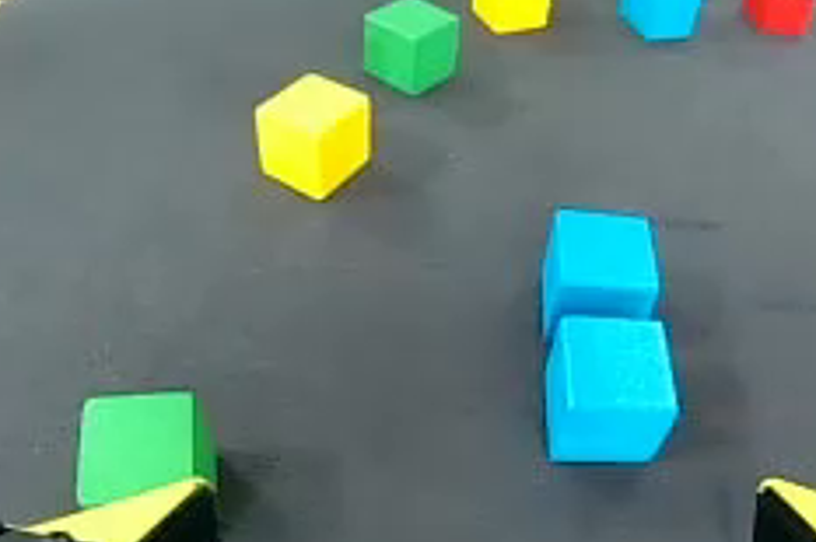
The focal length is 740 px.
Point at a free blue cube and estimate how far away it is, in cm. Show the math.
Position in the image: (611, 382)
Endpoints: (612, 319), (612, 459)
Size in pixels = 459 - 319 = 140 px
Physical size ≈ 3.9 cm
Depth = focal length * physical size / size in pixels = 740 * 3.9 / 140 = 20.6 cm
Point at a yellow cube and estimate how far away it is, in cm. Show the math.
Position in the image: (316, 127)
Endpoints: (257, 136), (369, 136)
Size in pixels = 369 - 257 = 112 px
Physical size ≈ 4.1 cm
Depth = focal length * physical size / size in pixels = 740 * 4.1 / 112 = 27.1 cm
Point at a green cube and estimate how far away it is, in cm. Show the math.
Position in the image: (408, 33)
Endpoints: (365, 45), (457, 45)
Size in pixels = 457 - 365 = 92 px
Physical size ≈ 4.0 cm
Depth = focal length * physical size / size in pixels = 740 * 4.0 / 92 = 32.2 cm
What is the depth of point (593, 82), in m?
0.346
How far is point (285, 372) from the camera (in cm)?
21.1
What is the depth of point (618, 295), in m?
0.214
